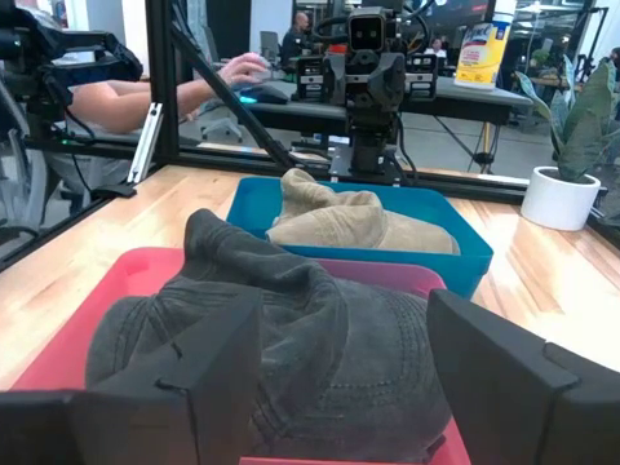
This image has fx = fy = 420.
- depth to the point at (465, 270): 37.9 centimetres.
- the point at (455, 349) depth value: 9.0 centimetres.
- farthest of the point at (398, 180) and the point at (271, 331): The point at (398, 180).
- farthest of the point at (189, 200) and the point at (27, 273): The point at (189, 200).
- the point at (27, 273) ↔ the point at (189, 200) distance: 24.8 centimetres.
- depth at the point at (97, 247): 47.3 centimetres.
